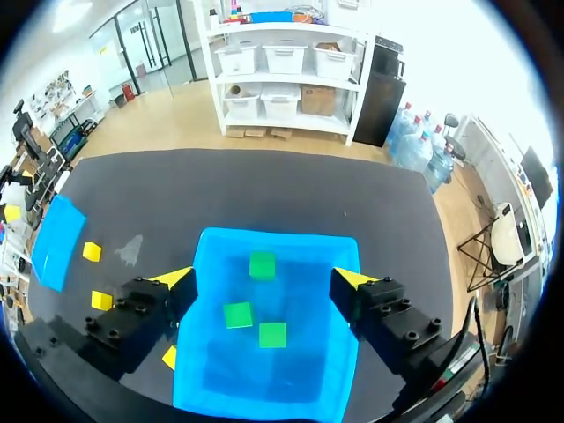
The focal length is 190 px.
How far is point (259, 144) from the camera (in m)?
1.465
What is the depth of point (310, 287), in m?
0.217
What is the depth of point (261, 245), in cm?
19.6
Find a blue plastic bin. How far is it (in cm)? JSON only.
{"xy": [218, 354], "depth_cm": 17.1}
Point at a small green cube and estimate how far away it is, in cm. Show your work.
Location: (263, 262)
Endpoints: (249, 266), (274, 266)
Size in the image = 274 - 249 = 25 px
Actual size ~ 2.9 cm
Depth = focal length * actual size / size in the image = 190 * 2.9 / 25 = 22.0 cm
